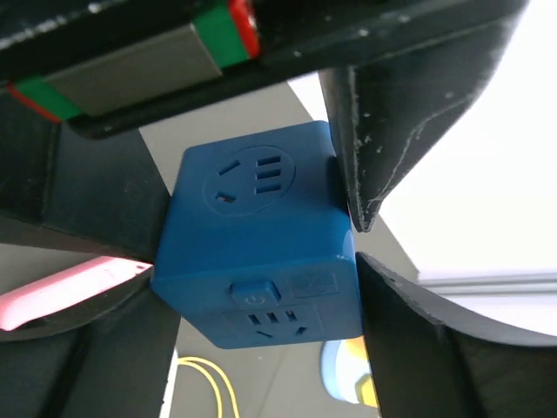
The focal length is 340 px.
What width must the gripper clear to close on the blue cube socket? [cm] Answer in a sentence.
=> The blue cube socket has a width of 5.6 cm.
What's the camera depth reading for the pink triangular socket strip? [cm] Answer in a sentence.
=> From the viewpoint of this photo, the pink triangular socket strip is 23.7 cm away.
Quick one: depth of the blue cube socket? [cm] Answer in a sentence.
=> The blue cube socket is at a depth of 8.9 cm.
How far is the blue cube socket seen at x=256, y=263 located from the pink triangular socket strip seen at x=57, y=292? [cm] Answer in a sentence.
=> A string stretched from the blue cube socket seen at x=256, y=263 to the pink triangular socket strip seen at x=57, y=292 would measure 21.5 cm.
